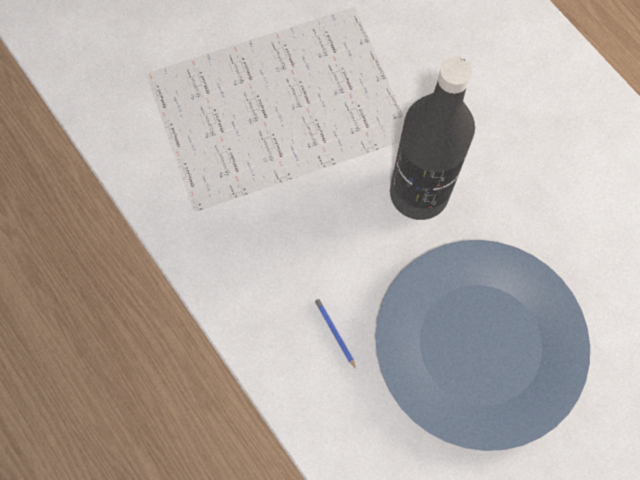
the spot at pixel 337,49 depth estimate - 1.182 m
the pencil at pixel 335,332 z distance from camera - 1.048 m
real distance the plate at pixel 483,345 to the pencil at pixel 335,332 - 0.176 m
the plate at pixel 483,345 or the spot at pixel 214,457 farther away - The spot at pixel 214,457
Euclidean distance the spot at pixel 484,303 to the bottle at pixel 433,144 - 0.244 m
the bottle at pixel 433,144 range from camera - 0.915 m
